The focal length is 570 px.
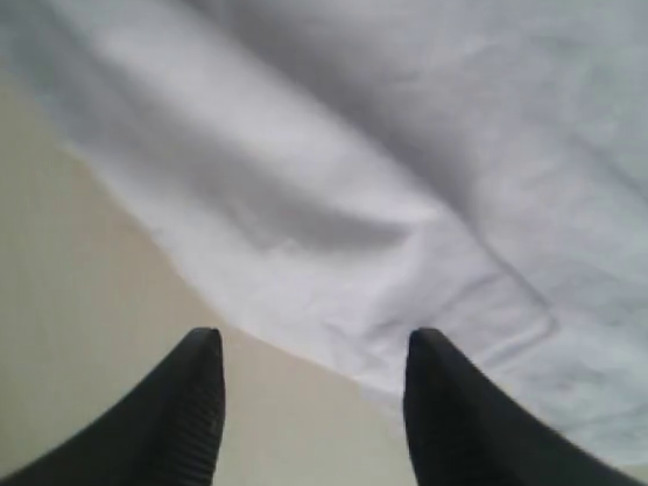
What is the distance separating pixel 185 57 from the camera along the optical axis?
17.8cm

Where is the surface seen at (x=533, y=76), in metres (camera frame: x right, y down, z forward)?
(0.080, -0.064, 0.221)

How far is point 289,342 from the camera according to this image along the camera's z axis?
0.691 feet

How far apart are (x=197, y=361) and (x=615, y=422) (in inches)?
8.96

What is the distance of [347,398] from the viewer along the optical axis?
0.22 metres

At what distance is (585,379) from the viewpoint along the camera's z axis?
0.827ft

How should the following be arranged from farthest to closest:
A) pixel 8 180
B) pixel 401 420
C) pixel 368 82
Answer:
pixel 401 420
pixel 368 82
pixel 8 180

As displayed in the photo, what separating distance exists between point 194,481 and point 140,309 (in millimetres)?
106

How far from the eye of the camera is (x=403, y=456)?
0.23m

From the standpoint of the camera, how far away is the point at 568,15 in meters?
0.22

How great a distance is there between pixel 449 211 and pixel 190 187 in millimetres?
97

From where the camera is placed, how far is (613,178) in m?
0.24

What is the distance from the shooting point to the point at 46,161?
175 mm

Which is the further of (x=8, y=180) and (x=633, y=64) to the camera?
(x=633, y=64)

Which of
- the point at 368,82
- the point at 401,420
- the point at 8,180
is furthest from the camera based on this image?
the point at 401,420

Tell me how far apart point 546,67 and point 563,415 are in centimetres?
14.5

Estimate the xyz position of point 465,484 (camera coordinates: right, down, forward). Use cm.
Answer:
(2.0, 3.4, 8.5)

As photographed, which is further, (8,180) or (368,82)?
(368,82)

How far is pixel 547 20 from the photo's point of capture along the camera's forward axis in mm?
218

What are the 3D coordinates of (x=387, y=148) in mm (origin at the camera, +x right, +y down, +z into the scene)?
(23, -34, 208)

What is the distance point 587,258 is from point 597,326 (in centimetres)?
3.0

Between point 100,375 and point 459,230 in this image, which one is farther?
point 459,230

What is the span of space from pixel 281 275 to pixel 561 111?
12.8cm
